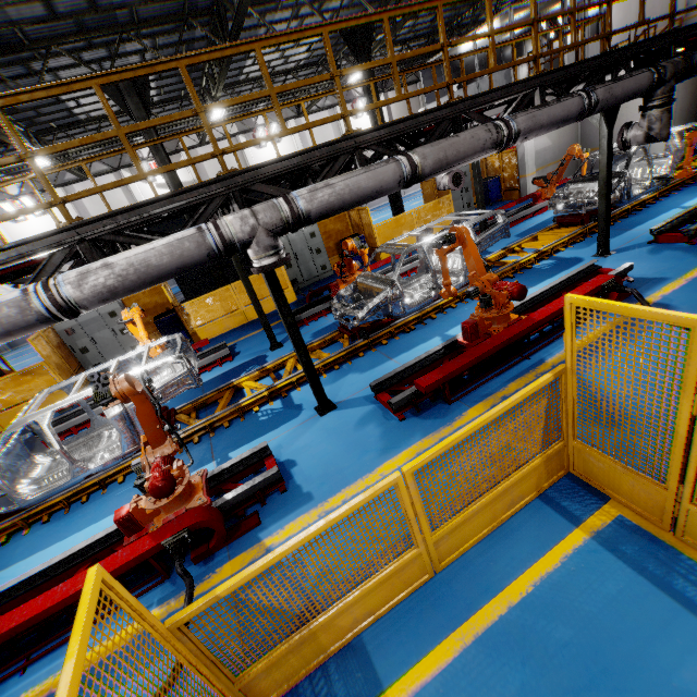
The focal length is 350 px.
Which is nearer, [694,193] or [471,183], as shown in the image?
[694,193]

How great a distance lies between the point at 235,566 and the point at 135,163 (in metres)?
5.17

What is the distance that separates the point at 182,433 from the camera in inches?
276

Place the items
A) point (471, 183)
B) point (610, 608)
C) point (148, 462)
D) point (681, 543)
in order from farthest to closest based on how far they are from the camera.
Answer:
point (471, 183), point (148, 462), point (681, 543), point (610, 608)

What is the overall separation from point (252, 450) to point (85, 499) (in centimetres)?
355

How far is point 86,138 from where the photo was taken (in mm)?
4090

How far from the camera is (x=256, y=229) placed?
4.61m

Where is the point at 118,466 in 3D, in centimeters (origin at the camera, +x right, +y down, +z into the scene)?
(-441, 226, 667)

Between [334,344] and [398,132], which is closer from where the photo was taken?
[398,132]

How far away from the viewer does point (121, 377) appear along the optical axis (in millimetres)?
4355

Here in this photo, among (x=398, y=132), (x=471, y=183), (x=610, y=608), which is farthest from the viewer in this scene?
(x=471, y=183)

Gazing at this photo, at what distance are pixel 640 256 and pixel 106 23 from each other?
50.3 ft

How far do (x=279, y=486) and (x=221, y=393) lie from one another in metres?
3.72

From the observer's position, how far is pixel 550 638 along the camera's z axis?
288 centimetres

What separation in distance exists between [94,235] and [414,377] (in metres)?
5.22

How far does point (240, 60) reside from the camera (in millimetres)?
15273

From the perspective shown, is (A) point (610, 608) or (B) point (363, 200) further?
(B) point (363, 200)

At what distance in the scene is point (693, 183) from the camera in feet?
37.2

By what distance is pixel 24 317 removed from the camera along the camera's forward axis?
153 inches

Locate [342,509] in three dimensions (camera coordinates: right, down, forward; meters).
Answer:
(-0.05, 1.28, 2.77)

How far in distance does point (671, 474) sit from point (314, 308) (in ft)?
29.5

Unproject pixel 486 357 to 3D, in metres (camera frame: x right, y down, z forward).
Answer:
(2.26, 0.15, 5.71)

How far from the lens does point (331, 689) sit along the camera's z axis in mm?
3016
